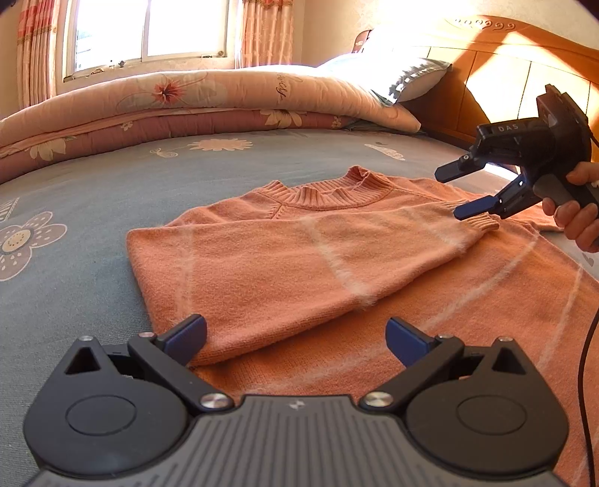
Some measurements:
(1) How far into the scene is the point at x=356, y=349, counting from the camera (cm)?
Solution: 15.7 cm or so.
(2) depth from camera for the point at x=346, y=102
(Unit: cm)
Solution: About 81.3 cm from the camera.
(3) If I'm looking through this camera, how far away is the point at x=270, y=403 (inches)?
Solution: It's 2.3 in away.
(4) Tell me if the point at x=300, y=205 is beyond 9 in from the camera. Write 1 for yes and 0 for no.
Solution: 1
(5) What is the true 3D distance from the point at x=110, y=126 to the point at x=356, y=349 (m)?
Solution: Looks like 0.799 m.
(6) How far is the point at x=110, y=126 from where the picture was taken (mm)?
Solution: About 580 mm from the camera.
